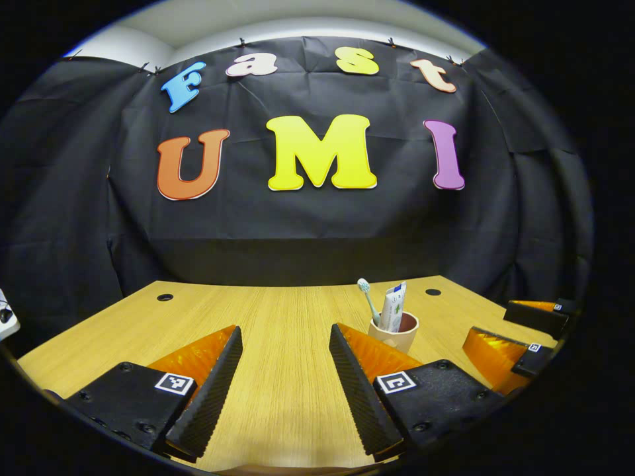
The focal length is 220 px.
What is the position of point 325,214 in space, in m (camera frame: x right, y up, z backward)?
(0.020, 0.061, -0.482)

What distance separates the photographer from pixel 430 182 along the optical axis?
1.566 feet

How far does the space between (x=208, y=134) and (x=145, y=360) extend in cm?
54.2

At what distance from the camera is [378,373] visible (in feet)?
0.252

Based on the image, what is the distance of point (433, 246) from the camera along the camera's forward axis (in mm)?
539

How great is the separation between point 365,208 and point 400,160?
16.4 cm

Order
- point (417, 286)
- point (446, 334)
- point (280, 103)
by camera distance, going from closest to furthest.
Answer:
point (446, 334) → point (280, 103) → point (417, 286)

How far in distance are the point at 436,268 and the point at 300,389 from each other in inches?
20.74

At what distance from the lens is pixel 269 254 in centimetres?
50.1

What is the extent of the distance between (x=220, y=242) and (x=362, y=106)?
20.22 inches

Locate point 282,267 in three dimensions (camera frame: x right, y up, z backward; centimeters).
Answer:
(-8.6, -8.3, -51.7)

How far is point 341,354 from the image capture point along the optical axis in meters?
0.103

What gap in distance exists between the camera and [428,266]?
0.552m

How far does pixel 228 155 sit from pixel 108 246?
429 mm

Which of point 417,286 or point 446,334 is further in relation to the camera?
point 417,286

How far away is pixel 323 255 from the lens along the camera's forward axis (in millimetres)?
519

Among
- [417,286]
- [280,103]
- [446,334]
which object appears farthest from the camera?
[417,286]

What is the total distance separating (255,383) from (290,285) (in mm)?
342

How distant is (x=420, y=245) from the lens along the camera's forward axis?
0.535 m

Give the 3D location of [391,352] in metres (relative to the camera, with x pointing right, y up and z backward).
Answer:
(0.043, -0.069, -0.094)

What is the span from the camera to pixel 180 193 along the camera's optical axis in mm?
410

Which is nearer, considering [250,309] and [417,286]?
[250,309]
